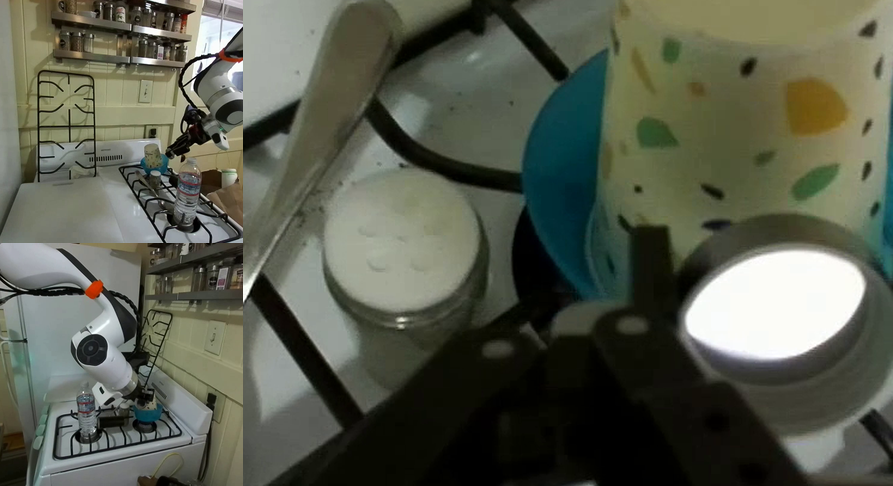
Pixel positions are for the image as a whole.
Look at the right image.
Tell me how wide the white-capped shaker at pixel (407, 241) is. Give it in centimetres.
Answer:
4.4 cm.
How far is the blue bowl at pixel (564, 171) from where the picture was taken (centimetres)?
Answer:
24.0 cm.
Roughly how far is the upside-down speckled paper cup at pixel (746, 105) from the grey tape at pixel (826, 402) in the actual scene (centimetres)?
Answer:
6.0 cm.
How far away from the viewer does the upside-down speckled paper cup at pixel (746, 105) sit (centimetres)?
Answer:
17.8 cm.
